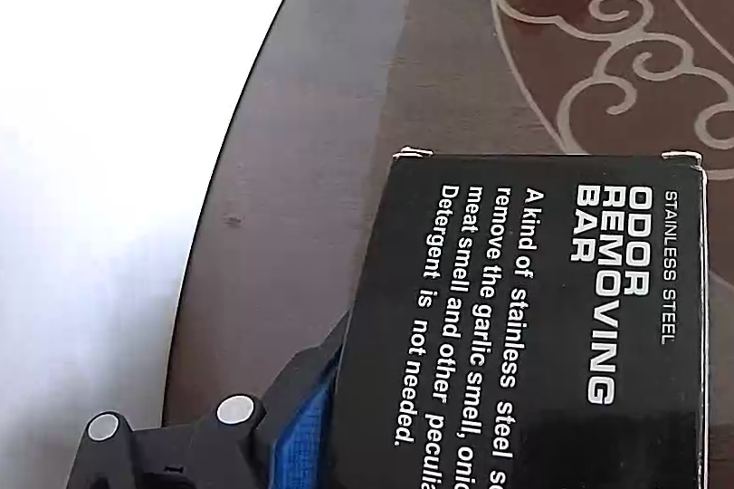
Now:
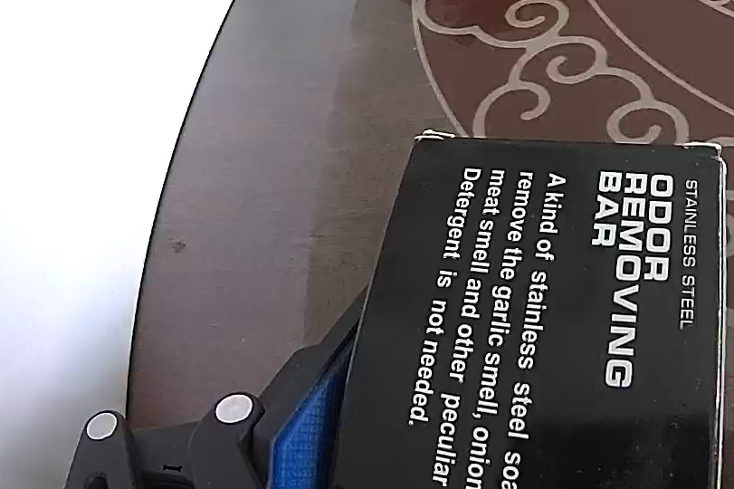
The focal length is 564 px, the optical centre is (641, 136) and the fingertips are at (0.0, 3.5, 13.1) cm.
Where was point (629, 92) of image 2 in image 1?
[716, 93]
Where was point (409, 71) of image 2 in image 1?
[487, 56]
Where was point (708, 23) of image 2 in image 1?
out of view
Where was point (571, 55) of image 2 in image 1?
[657, 52]
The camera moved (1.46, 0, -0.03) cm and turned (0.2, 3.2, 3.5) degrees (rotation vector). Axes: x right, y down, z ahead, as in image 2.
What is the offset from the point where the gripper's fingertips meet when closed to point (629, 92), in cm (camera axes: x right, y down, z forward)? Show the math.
Same point in image 1: (716, 93)
Lens distortion: small
Without the rotation = (716, 93) rotated by (-0.2, -3.2, -3.5) degrees = (681, 92)
Parallax in x = 681 − 629 = 52 px
Pixels from centre = 681 − 641 = 40 px
Depth = (focal length × move right − pixels from centre × move ahead) ÷ parallax = (564 × 1.46 − 40 × (-0.03)) ÷ 52 = (823.44 − (-1.2)) ÷ 52 = 824.64 ÷ 52 = 15.9 cm
Right of the camera = (x − centre x) × depth ÷ focal length = (629 − 641) × 15.9 ÷ 564 = -0.3 cm
Down from the camera = (y − centre y) × depth ÷ focal length = (92 − 136) × 15.9 ÷ 564 = -1.2 cm
Offset = (right, down, depth) − fingertips = (-0.3, -1.2, 15.9) − (0.0, 3.5, 13.1) = (-0.3, -4.7, 2.8) cm
Would closing now pinch that exact spot? no
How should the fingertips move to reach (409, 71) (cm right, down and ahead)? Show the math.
Same point in image 1: (487, 56)
Lens distortion: too large to triangulate
Depth ≈ 16.3 cm
Right of the camera ≈ -7.2 cm
Down from the camera ≈ -2.0 cm
Offset = (right, down, depth) − fingertips = (-7.2, -2.0, 16.3) − (0.0, 3.5, 13.1) = (-7.2, -5.5, 3.2) cm
Would closing now pinch that exact spot? no
